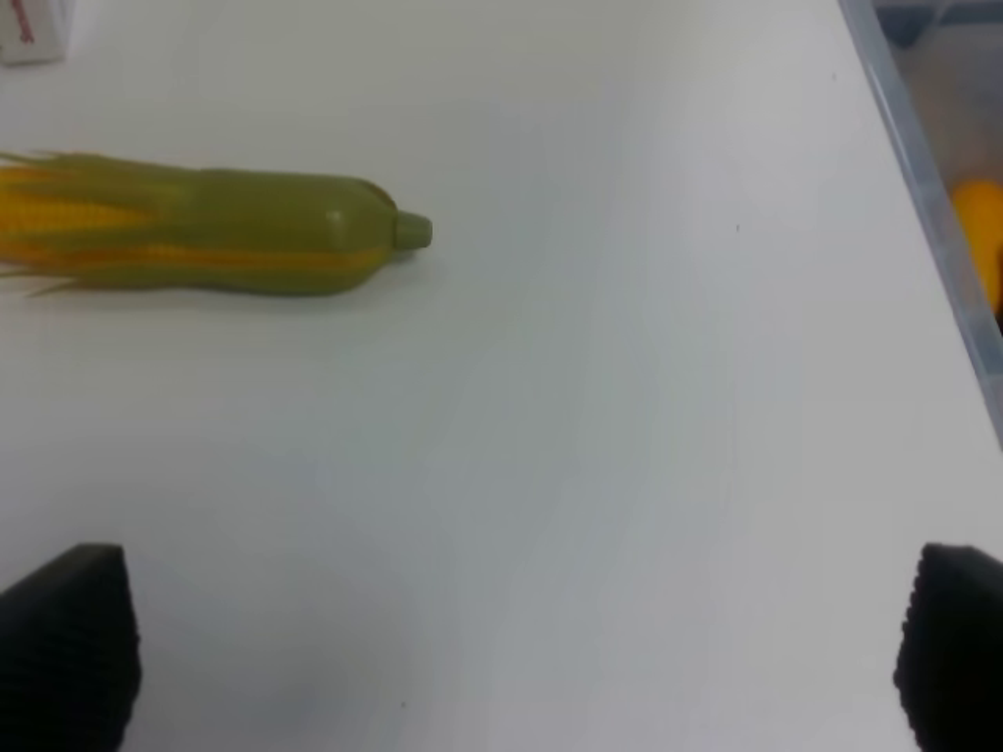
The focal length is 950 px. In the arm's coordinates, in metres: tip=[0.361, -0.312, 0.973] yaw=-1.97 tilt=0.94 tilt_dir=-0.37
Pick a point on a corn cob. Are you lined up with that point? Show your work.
Corn cob: at (206, 231)
Going straight down, the gripper lands: below the picture
Gap right in the picture ≈ -0.119 m
Gap up in the picture ≈ 0.213 m
Picture right, in the arm's axes = (cos(yaw), sin(yaw)) = (cos(-1.97), sin(-1.97)) = (-0.389, -0.921)
Picture up, in the arm's axes = (-sin(yaw), cos(yaw)) = (0.921, -0.389)
Move = gap right × picture right + gap up × picture up = -0.119 × (-0.389, -0.921) + 0.213 × (0.921, -0.389) = (0.242, 0.027) m
Target = tip + move = (0.361, -0.312) + (0.242, 0.027) = (0.603, -0.285) m
Distance to move = √(0.242² + 0.027²) = 0.244 m
Lined up (within 0.02 m)? 0.244 ≥ 0.02, so no
